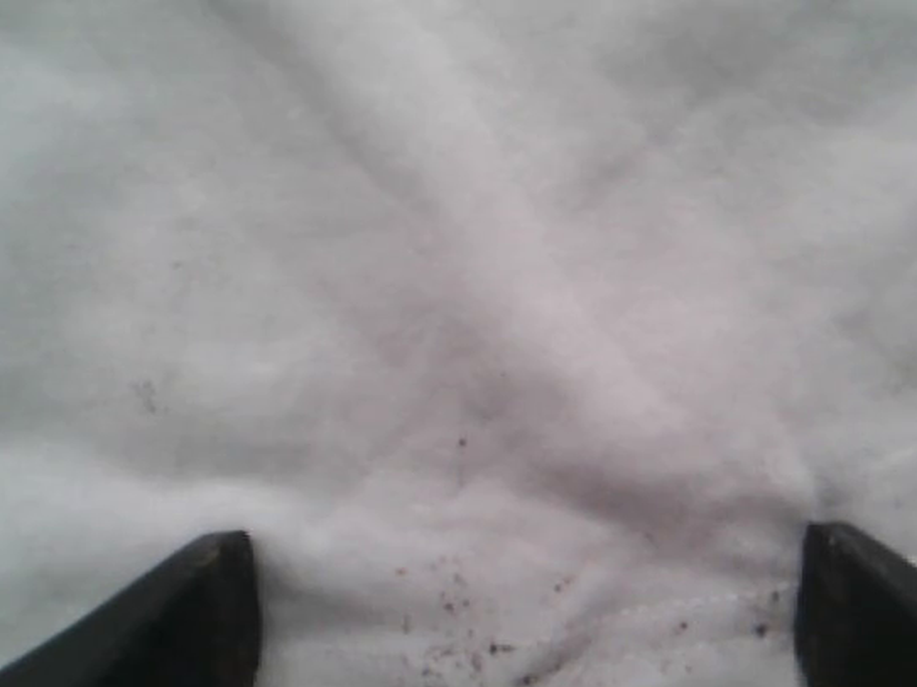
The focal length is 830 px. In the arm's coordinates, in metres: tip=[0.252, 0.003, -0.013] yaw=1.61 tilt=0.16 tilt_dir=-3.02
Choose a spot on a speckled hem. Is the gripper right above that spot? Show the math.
Speckled hem: pixel (524, 632)
Spot straight below the gripper: (532, 585)
Error right in the picture: about -0.001 m
Error up in the picture: about -0.007 m
Picture right, in the arm's axes = (cos(yaw), sin(yaw)) = (cos(1.61), sin(1.61)) = (-0.039, 0.999)
Picture up, in the arm's axes = (-sin(yaw), cos(yaw)) = (-0.999, -0.039)
Move = error right * picture right + error up * picture up = -0.001 * (-0.039, 0.999) + (-0.007) * (-0.999, -0.039) = (0.007, -0.001) m
Goal = tip + move = (0.252, 0.003) + (0.007, -0.001) = (0.259, 0.002) m
Distance to move = sqrt(0.007^2 + (-0.001)^2) = 0.007 m
Lined up (within 0.02 m)? 0.007 < 0.02, so yes
